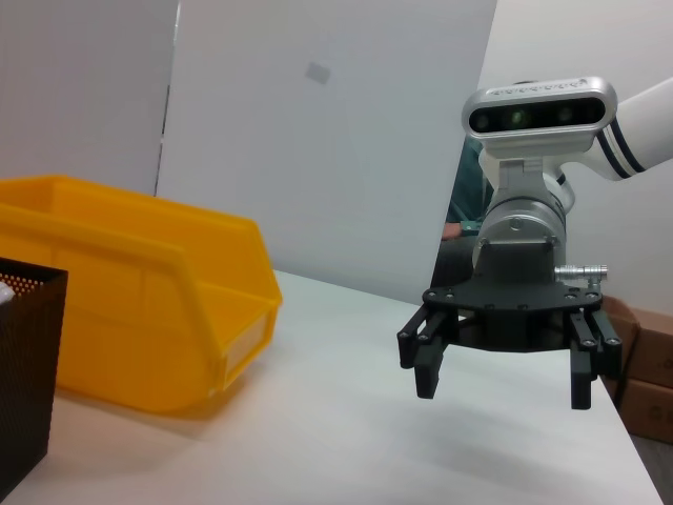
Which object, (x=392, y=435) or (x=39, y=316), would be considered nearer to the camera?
(x=39, y=316)

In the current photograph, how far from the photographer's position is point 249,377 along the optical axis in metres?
0.523

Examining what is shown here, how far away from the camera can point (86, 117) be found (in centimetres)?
71.7

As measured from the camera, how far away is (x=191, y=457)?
0.396 meters

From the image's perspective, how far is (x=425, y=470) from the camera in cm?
43.4

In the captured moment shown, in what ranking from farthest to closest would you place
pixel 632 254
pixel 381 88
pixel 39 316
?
pixel 632 254
pixel 381 88
pixel 39 316

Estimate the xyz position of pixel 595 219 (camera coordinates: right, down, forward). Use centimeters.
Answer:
(116.7, -15.9, 283.2)

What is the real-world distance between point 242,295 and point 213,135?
1.376 ft

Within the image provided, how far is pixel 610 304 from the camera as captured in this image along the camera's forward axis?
9.162 feet

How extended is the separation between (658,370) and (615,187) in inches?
31.18

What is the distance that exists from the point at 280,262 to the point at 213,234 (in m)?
0.386

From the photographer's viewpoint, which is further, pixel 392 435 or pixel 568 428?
pixel 568 428

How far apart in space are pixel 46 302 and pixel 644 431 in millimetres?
2695

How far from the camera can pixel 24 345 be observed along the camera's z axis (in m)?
0.310

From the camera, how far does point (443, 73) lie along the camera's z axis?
822 mm

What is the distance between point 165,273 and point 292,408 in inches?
6.01

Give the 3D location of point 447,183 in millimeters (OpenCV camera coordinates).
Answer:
(156, -95, 848)

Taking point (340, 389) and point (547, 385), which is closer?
point (340, 389)

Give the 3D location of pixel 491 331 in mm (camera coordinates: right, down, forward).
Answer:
(92, 43, 363)

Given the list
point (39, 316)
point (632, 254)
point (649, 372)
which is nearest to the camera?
point (39, 316)

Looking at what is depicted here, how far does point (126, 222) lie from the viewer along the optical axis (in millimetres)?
540

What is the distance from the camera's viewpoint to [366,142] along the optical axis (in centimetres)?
85.5

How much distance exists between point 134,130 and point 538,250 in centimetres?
59.9
